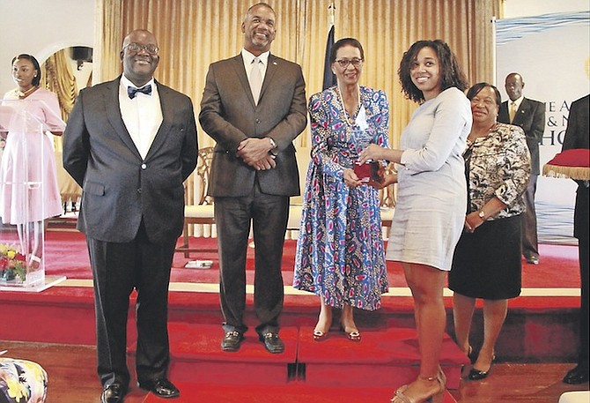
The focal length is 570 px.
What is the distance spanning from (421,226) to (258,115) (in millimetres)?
857

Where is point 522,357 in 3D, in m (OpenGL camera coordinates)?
(1.19, -0.82, -2.98)

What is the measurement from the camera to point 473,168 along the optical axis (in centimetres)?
261

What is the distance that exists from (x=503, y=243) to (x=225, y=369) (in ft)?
4.58

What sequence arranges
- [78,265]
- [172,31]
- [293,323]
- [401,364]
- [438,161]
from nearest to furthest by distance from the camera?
[438,161] < [401,364] < [293,323] < [78,265] < [172,31]

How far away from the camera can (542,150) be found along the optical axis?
2525mm

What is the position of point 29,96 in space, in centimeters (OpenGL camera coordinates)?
(-166, 65, -355)

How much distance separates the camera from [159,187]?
229 cm

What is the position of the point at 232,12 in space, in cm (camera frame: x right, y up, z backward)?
(-65, 199, -599)

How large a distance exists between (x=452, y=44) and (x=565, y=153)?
4.30 m

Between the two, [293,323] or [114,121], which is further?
[293,323]

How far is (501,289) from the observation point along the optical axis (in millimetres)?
2652

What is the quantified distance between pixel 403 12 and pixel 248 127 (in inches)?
155

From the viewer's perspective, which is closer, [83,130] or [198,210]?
[83,130]

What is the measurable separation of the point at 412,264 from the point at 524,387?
97 centimetres

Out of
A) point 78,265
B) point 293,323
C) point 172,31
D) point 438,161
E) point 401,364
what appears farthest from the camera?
point 172,31

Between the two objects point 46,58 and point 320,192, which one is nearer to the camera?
point 320,192

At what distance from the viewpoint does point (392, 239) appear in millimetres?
2258

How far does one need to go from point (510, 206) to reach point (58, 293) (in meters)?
2.39

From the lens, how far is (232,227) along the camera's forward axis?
2.50 m

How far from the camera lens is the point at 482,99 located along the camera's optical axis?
2.62m

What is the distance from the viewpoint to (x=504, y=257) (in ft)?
8.68

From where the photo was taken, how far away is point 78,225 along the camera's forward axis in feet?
7.77
